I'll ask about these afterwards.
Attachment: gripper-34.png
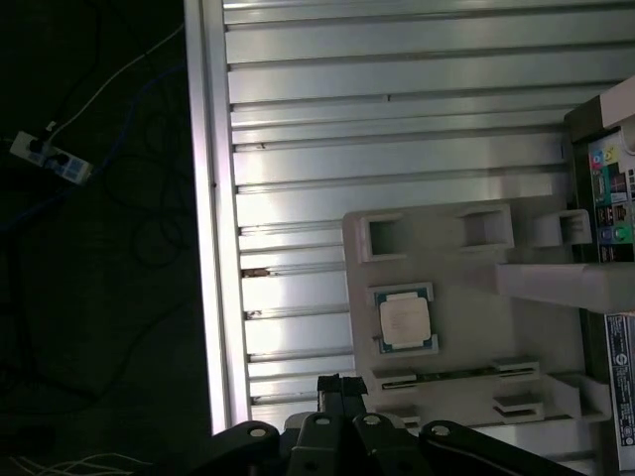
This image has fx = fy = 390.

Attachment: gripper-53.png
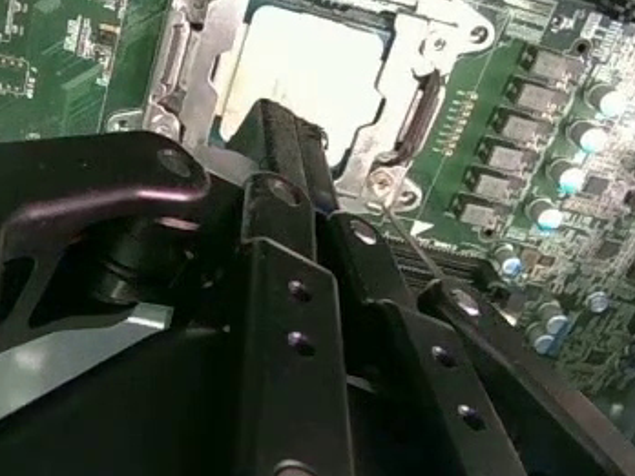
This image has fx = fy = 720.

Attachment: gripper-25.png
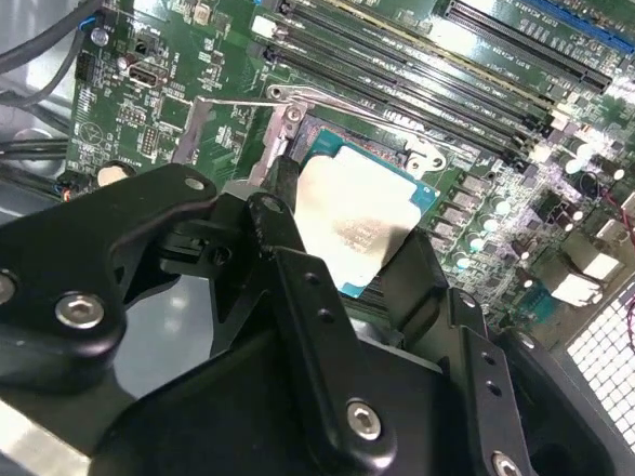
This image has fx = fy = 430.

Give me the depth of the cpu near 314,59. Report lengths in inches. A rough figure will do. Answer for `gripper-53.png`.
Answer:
8 inches
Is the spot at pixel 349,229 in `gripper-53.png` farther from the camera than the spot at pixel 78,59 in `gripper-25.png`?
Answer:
No
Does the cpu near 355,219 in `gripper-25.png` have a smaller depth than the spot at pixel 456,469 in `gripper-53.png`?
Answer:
No
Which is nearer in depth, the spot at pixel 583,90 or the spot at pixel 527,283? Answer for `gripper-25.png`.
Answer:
The spot at pixel 583,90
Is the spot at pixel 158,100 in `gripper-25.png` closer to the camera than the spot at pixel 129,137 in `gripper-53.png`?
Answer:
No
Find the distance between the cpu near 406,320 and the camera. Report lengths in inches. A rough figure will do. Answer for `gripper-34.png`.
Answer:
14 inches
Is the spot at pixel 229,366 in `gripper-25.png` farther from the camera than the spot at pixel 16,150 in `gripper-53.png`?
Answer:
No
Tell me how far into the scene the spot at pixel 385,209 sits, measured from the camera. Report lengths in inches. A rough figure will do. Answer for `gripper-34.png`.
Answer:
15 inches
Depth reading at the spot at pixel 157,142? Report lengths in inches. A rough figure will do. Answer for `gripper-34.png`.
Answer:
47 inches
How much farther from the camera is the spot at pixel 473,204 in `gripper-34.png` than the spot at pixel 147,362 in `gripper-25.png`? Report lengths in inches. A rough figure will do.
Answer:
7 inches
